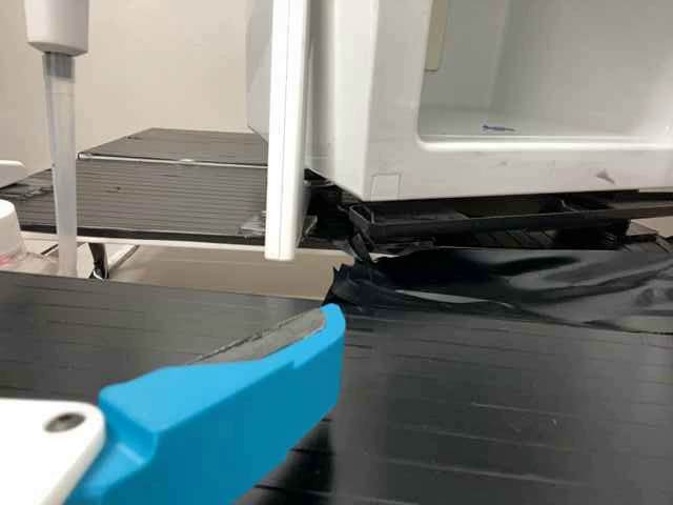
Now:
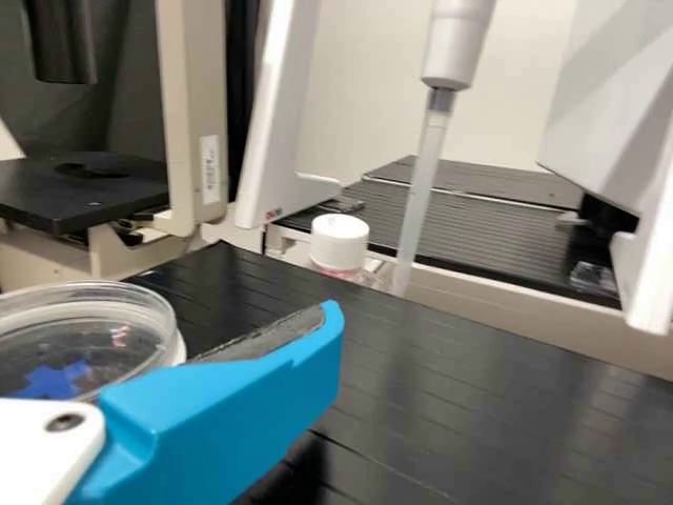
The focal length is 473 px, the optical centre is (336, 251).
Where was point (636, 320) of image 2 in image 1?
[268, 252]
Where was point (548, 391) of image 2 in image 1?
[160, 331]
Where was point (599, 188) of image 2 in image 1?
hidden
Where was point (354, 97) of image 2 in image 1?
[92, 70]
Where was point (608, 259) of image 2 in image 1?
hidden
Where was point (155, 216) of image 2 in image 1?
out of view
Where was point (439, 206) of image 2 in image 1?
[154, 177]
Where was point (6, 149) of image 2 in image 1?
out of view
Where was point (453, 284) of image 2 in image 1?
[140, 251]
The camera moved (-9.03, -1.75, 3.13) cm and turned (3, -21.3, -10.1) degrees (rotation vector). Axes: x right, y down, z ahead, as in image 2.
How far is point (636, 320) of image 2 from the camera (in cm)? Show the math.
Match in image 1: (268, 252)
Lens distortion: small
Corrected for the turn = (268, 252) rotated by (-3, 21.3, 10.1) degrees = (444, 281)
Parallax in x = 444 - 636 = -192 px
Pixels from centre = 444 - 336 = 108 px
Depth = (focal length · move right - pixels from centre · move ahead) / parallax = (473 · (-9.03) - 108 · 3.13) / (-192) = (-4271.19 - 338.04) / (-192) = -4609.23 / (-192) = 24.0 cm
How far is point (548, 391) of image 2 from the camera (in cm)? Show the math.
Match in image 1: (160, 331)
Lens distortion: small
Corrected for the turn = (160, 331) rotated by (-3, 21.3, 10.1) degrees = (329, 335)
Parallax in x = 329 - 548 = -219 px
Pixels from centre = 329 - 336 = -7 px
Depth = (focal length · move right - pixels from centre · move ahead) / parallax = (473 · (-9.03) - (-7) · 3.13) / (-219) = (-4271.19 - (-21.91)) / (-219) = -4249.28 / (-219) = 19.4 cm
